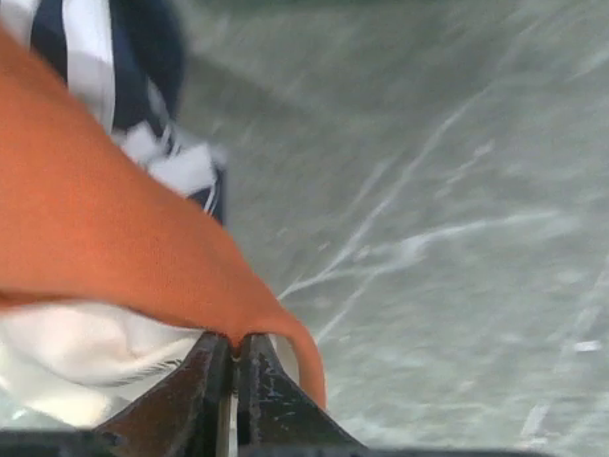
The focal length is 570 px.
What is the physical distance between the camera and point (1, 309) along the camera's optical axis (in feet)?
0.637

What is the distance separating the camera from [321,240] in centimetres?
28.8

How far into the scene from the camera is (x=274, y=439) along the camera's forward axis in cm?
7.4

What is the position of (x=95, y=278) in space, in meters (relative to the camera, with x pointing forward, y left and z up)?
(0.175, 0.066, -0.016)

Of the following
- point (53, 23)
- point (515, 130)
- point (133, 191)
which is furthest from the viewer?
point (515, 130)

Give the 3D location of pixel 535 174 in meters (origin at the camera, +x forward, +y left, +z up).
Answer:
(0.311, -0.121, 0.028)

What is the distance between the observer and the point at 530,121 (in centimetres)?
30.7

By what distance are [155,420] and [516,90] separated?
27.6cm

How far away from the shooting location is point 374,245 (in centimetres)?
29.5

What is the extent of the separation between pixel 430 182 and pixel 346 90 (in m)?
0.063

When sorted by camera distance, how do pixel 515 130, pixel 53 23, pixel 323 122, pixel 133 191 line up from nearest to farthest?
pixel 133 191, pixel 53 23, pixel 323 122, pixel 515 130

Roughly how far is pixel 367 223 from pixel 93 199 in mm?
151

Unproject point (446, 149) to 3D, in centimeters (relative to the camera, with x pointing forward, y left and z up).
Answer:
(29.9, -7.2, 4.0)

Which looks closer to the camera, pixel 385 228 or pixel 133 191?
pixel 133 191

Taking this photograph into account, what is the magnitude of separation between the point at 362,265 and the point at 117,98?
14.4cm

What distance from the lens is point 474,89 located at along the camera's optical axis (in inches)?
11.77

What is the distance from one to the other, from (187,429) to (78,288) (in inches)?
4.57

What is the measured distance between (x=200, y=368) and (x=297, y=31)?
21.0 cm

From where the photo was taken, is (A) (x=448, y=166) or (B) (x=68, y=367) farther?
(A) (x=448, y=166)

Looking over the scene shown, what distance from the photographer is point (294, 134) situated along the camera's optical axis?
0.281m

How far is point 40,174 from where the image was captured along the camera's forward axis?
0.597ft

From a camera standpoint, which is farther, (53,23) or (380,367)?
(380,367)

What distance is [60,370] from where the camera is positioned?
7.49 inches
